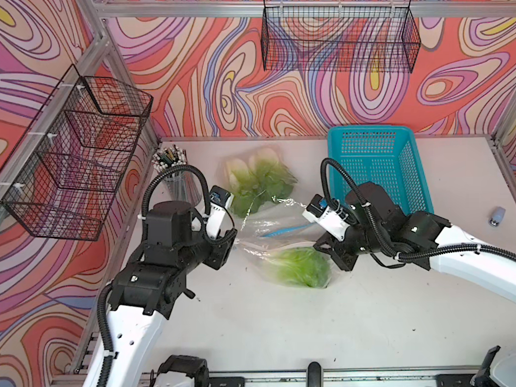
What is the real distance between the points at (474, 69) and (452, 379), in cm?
83.2
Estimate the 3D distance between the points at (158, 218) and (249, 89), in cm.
67.7
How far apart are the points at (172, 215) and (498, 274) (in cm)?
46.5
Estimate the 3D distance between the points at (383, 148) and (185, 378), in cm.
81.9
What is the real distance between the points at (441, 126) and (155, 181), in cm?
100.3
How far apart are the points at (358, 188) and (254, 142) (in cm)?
70.0
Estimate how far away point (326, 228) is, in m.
0.67
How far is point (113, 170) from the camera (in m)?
0.73
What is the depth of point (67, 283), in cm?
82.6
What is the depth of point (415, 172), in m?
1.02
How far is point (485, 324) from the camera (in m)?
0.85
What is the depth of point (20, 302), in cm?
69.7
